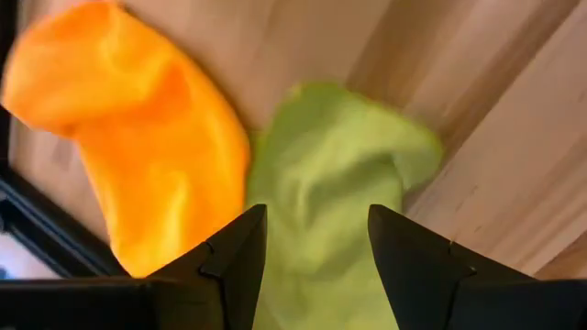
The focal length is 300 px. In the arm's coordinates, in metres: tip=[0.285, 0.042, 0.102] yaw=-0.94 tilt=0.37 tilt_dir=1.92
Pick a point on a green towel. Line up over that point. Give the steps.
Green towel: at (331, 174)
Where the gripper would land: (364, 160)
Gap right in the picture ≈ -0.022 m
Gap up in the picture ≈ -0.012 m
Picture right, in the arm's axes = (cos(yaw), sin(yaw)) = (cos(-0.94), sin(-0.94)) = (0.590, -0.808)
Picture up, in the arm's axes = (-sin(yaw), cos(yaw)) = (0.808, 0.590)
Move = gap right × picture right + gap up × picture up = -0.022 × (0.590, -0.808) + (-0.012) × (0.808, 0.590) = (-0.023, 0.011) m
Target = tip + move = (0.285, 0.042) + (-0.023, 0.011) = (0.262, 0.053) m
Distance to move = √((-0.023)² + 0.011²) = 0.025 m
Lined up before moving (within 0.02 m)? 0.025 ≥ 0.02, so no
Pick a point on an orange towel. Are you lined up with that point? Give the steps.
Orange towel: at (138, 137)
Where the gripper would land: (364, 160)
Gap right in the picture ≈ -0.203 m
Gap up in the picture ≈ 0.005 m
Picture right, in the arm's axes = (cos(yaw), sin(yaw)) = (cos(-0.94), sin(-0.94)) = (0.590, -0.808)
Picture up, in the arm's axes = (-sin(yaw), cos(yaw)) = (0.808, 0.590)
Move = gap right × picture right + gap up × picture up = -0.203 × (0.590, -0.808) + 0.005 × (0.808, 0.590) = (-0.116, 0.167) m
Target = tip + move = (0.285, 0.042) + (-0.116, 0.167) = (0.169, 0.209) m
Distance to move = √((-0.116)² + 0.167²) = 0.203 m
Lined up (within 0.02 m)? 0.203 ≥ 0.02, so no
